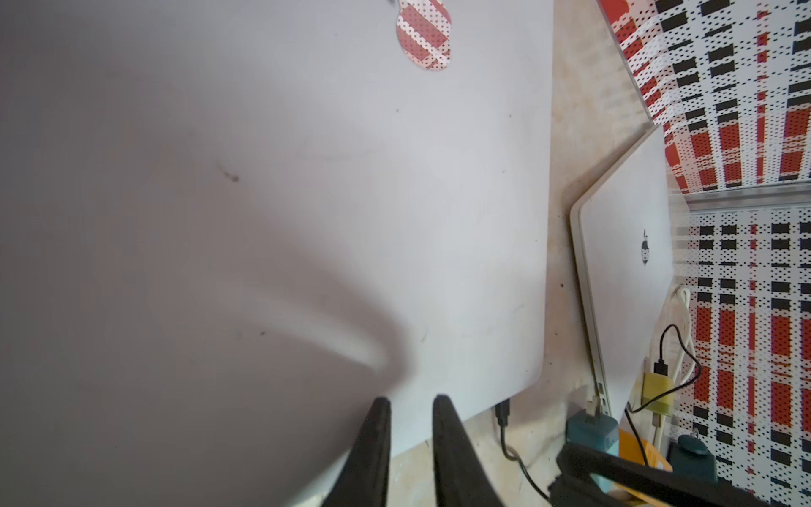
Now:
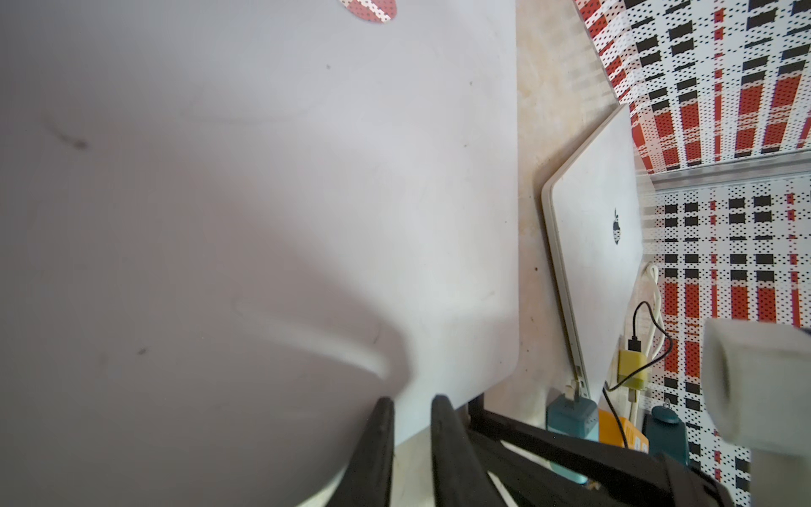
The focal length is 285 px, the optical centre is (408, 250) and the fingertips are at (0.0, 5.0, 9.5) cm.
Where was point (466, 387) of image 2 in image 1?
[491, 395]
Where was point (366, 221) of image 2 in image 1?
[418, 239]
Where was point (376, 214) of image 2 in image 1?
[427, 233]
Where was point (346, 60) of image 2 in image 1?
[412, 102]
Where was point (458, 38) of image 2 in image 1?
[502, 77]
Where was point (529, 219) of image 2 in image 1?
[557, 237]
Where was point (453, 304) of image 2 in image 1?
[484, 315]
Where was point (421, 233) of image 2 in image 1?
[461, 250]
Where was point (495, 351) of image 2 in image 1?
[520, 361]
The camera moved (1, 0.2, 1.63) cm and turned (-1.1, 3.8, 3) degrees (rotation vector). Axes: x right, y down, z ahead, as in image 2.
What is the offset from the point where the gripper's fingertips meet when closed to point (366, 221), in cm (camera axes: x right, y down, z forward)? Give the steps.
In image 1: (418, 239)
Lens distortion: small
Without the rotation = (418, 239) rotated by (1.1, -3.8, -3) degrees = (398, 234)
Parallax in x = 398 - 366 = 32 px
Pixels from centre = 398 - 408 = -10 px
Depth = (focal length · move right - pixels from centre · move ahead) / parallax = (285 · 1 - (-10) · 1.63) / 32 = (285 - (-16.3)) / 32 = 301.3 / 32 = 9.4 cm
Right of the camera = (x - centre x) · depth / focal length = (366 - 408) · 9.4 / 285 = -1.4 cm
Down from the camera = (y - centre y) · depth / focal length = (221 - 250) · 9.4 / 285 = -1.0 cm
Offset = (right, down, depth) - fingertips = (-1.4, -1.0, 9.4) - (0.0, 5.0, 9.5) = (-1.4, -6.0, -0.1) cm
Between the fingers? no
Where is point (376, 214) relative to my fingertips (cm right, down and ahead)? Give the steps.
In image 1: (427, 233)
Lens distortion: small
Without the rotation = (427, 233) rotated by (1.1, -3.8, -3) degrees = (407, 227)
Parallax in x = 407 - 376 = 31 px
Pixels from centre = 407 - 408 = -1 px
Depth = (focal length · move right - pixels from centre · move ahead) / parallax = (285 · 1 - (-1) · 1.63) / 31 = (285 - (-1.63)) / 31 = 286.63 / 31 = 9.2 cm
Right of the camera = (x - centre x) · depth / focal length = (376 - 408) · 9.2 / 285 = -1.0 cm
Down from the camera = (y - centre y) · depth / focal length = (214 - 250) · 9.2 / 285 = -1.2 cm
Offset = (right, down, depth) - fingertips = (-1.0, -1.2, 9.2) - (0.0, 5.0, 9.5) = (-1.0, -6.2, -0.3) cm
Between the fingers? no
